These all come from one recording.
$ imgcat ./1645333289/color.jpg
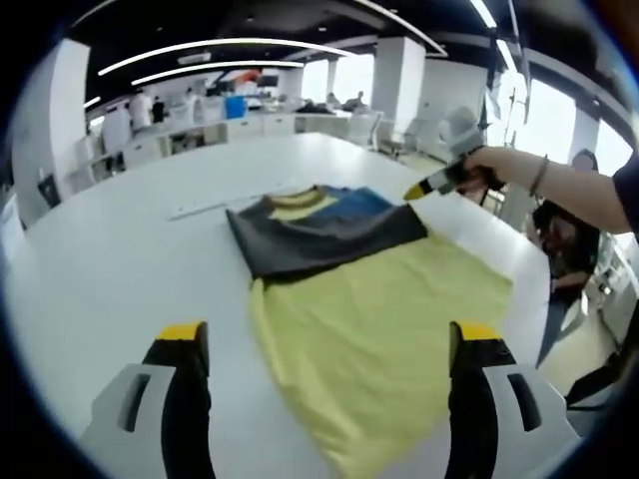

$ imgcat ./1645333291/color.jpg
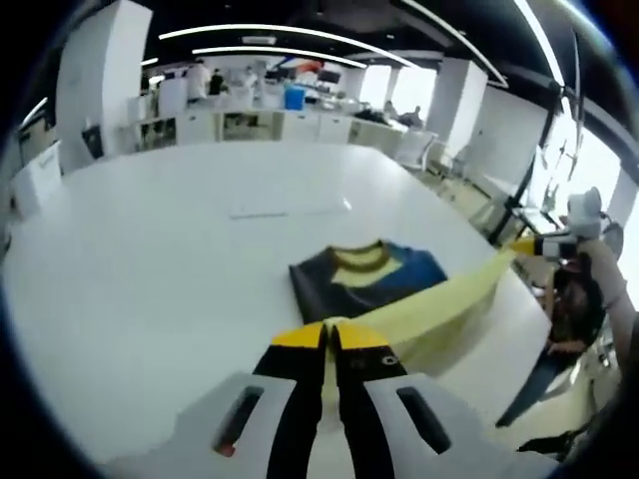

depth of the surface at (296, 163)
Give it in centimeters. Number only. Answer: 71.8
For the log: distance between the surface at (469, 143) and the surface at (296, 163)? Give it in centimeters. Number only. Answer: 441.4
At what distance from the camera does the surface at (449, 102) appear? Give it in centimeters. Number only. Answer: 303.3
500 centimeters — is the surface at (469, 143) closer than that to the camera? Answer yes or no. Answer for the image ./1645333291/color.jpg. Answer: yes
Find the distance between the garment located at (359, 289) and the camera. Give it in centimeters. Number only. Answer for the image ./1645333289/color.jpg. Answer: 24.6
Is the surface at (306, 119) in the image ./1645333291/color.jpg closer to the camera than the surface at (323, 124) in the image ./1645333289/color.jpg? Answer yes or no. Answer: yes
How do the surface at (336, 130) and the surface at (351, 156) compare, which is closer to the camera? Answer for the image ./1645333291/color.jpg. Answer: surface at (351, 156)
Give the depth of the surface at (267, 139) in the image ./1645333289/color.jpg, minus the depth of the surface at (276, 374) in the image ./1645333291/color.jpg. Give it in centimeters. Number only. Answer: 81.0
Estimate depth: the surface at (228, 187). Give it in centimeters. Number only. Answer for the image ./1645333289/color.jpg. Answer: 44.5
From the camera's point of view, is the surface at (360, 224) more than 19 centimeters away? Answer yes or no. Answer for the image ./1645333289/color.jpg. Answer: yes
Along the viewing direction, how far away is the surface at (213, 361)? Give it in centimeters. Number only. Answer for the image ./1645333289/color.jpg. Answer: 15.3
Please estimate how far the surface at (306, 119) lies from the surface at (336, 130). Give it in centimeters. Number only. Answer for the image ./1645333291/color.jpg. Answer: 40.5
